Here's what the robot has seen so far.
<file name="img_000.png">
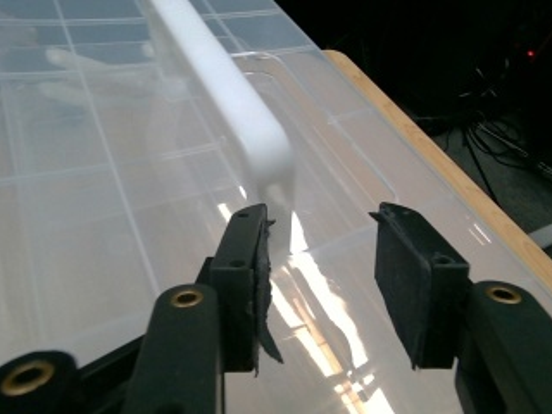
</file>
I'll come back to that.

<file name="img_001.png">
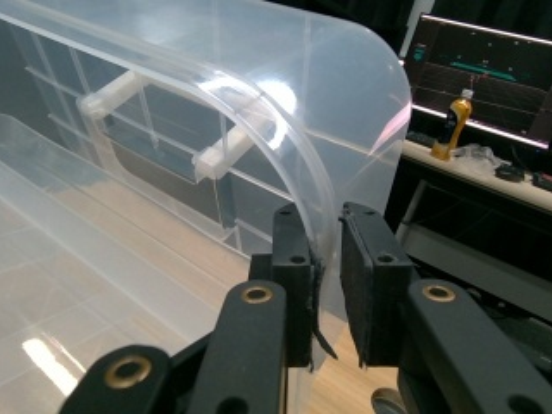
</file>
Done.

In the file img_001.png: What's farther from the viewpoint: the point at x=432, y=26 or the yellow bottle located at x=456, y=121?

I think the point at x=432, y=26.

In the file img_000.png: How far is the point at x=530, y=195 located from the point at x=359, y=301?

roughly 1.53 m

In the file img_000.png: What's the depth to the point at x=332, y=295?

I'd estimate 0.32 m.

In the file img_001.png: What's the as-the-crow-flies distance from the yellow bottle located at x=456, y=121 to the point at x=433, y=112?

Roughly 0.32 m in a straight line.

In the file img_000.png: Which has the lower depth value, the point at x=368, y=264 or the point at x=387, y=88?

The point at x=368, y=264, by the look of it.

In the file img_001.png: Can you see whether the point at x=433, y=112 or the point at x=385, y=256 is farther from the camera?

The point at x=433, y=112, by depth.

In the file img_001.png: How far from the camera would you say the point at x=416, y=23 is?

Its depth is about 1.41 m.

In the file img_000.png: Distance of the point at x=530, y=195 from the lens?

That's 1.49 m.

